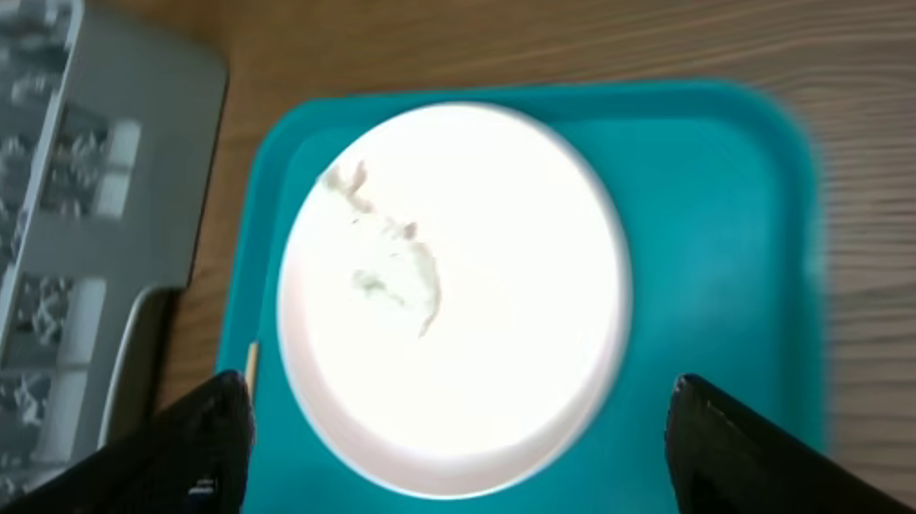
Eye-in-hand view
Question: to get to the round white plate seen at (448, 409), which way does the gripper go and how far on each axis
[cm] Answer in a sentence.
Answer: For the jaws to reach the round white plate, they need to travel 1 centimeter to the left, 14 centimeters down and 14 centimeters forward.

